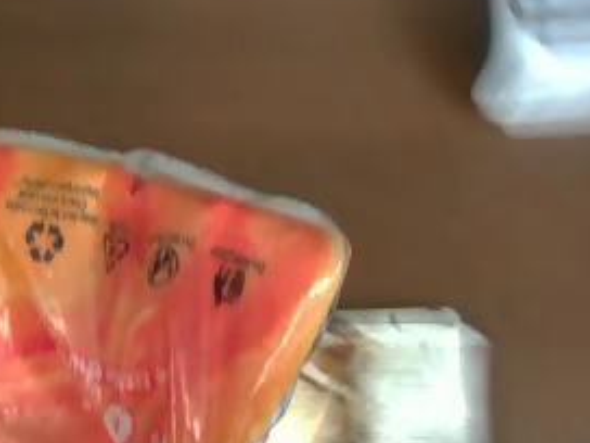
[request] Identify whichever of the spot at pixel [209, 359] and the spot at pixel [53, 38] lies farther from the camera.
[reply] the spot at pixel [53, 38]
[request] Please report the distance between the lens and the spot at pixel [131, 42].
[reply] 20 inches
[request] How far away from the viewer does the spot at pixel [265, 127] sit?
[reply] 19 inches
